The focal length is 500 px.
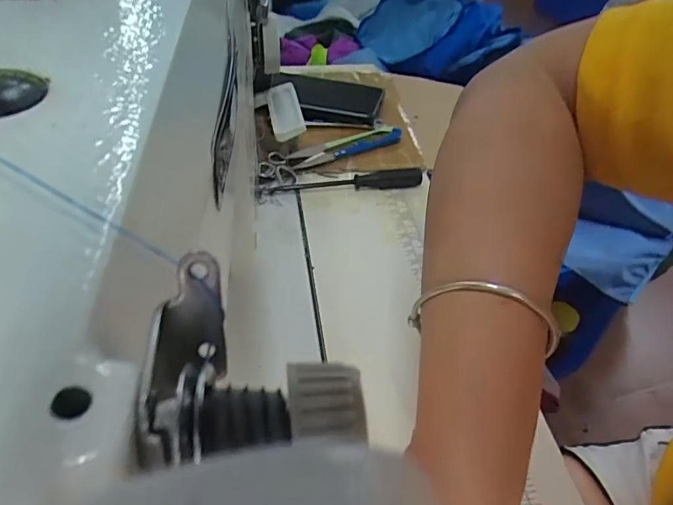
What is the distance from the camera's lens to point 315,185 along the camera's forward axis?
0.440 meters

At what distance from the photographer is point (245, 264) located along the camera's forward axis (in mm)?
360

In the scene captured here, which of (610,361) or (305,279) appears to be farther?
(610,361)

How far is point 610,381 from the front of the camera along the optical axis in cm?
124.8

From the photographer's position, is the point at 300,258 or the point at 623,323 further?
the point at 623,323

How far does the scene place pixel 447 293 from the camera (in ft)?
0.687

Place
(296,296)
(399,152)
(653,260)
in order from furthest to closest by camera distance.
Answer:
(653,260)
(399,152)
(296,296)

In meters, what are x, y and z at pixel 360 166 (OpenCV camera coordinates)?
(0.022, -0.080, 0.463)

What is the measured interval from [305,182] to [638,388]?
1204mm

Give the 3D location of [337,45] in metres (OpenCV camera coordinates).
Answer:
(0.002, -0.381, 0.915)

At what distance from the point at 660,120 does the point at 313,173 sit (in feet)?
0.941

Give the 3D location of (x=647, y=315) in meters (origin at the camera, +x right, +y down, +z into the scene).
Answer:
(0.767, 0.157, 1.226)

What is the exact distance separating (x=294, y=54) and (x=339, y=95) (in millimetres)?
468

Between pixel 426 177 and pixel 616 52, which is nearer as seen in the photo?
pixel 616 52

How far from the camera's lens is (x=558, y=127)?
0.236 metres

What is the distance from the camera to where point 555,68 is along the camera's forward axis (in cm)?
24.0

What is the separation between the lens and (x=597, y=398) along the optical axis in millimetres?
1251

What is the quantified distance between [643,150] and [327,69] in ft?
1.414

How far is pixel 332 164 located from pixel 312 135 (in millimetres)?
55

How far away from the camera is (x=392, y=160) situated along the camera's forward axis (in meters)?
0.468

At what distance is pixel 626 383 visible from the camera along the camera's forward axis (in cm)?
124.6

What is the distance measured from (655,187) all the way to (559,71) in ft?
0.239

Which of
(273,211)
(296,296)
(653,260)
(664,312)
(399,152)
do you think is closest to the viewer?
(296,296)
